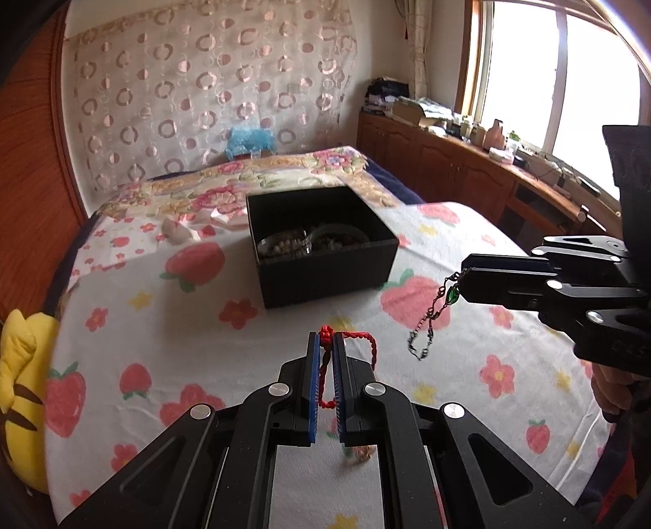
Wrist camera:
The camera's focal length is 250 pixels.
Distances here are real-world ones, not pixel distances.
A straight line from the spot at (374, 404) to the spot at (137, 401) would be 188 millimeters long.
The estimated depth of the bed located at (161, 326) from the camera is 194 millimeters.
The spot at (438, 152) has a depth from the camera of 1368 millimeters.
